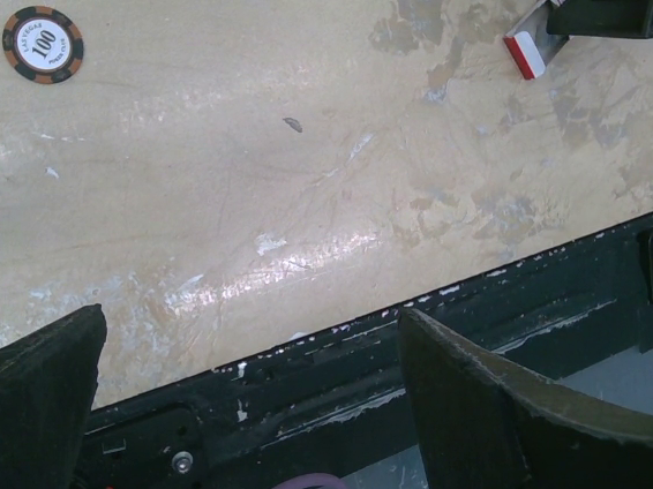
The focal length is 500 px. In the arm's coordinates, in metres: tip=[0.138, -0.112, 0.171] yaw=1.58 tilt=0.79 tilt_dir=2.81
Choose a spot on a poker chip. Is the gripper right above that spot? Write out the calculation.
Poker chip: at (40, 35)
Going straight down, the gripper lands at: (174, 247)
Offset right in the image ≈ -0.070 m
Offset up in the image ≈ 0.118 m
Image right, in the arm's axes = (cos(yaw), sin(yaw)) = (cos(1.58), sin(1.58)) = (-0.009, 1.000)
Image up, in the arm's axes = (-sin(yaw), cos(yaw)) = (-1.000, -0.009)
Move = offset right * image right + offset up * image up = -0.070 * (-0.009, 1.000) + 0.118 * (-1.000, -0.009) = (-0.117, -0.071) m
New position = tip + move = (0.138, -0.112) + (-0.117, -0.071) = (0.021, -0.183) m
Length of the move = sqrt((-0.117)^2 + (-0.071)^2) = 0.137 m
Lined up (within 0.02 m)? 0.137 >= 0.02, so no
